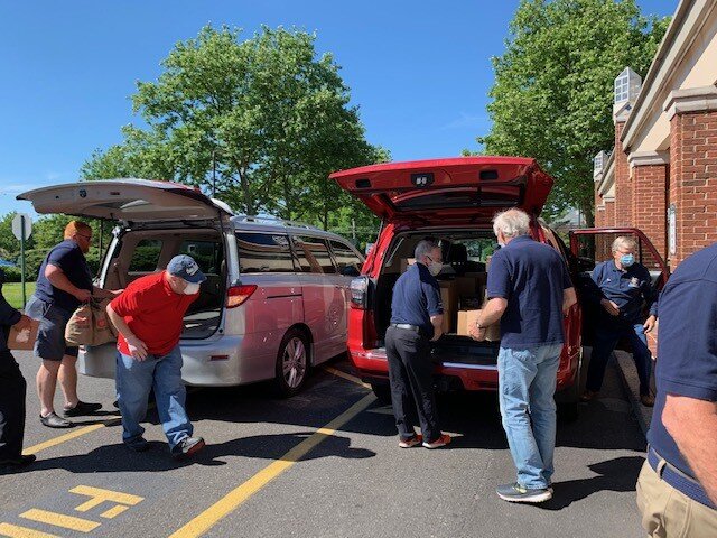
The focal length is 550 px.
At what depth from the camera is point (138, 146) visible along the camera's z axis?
27.8 m

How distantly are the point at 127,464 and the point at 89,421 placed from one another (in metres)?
1.23

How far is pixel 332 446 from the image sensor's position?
14.2 feet

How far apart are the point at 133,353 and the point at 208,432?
1.10m

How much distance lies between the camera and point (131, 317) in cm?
404

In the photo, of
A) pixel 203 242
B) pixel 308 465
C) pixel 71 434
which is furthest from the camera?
pixel 203 242

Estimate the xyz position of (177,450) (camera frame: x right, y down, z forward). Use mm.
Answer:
(-1330, 1330, 4027)

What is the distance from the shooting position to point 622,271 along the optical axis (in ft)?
17.0

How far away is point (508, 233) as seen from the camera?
11.4ft

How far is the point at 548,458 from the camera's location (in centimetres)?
346

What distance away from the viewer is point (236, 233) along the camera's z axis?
5.11m

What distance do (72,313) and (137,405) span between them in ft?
4.20

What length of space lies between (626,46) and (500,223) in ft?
74.5

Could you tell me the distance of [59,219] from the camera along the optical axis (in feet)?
141

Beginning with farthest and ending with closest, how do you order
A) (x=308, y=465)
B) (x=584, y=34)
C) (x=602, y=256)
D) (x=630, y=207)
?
(x=584, y=34) > (x=630, y=207) > (x=602, y=256) > (x=308, y=465)

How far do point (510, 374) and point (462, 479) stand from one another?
88cm

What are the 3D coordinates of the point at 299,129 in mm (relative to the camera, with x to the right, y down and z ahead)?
(-2611, -6192, 24312)

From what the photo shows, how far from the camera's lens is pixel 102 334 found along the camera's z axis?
4.89 meters

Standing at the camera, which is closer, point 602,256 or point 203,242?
point 203,242

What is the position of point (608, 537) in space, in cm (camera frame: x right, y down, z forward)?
(135, 145, 296)

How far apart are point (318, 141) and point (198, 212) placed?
67.9 feet

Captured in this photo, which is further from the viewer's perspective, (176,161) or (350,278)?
(176,161)

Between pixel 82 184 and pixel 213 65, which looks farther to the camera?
pixel 213 65
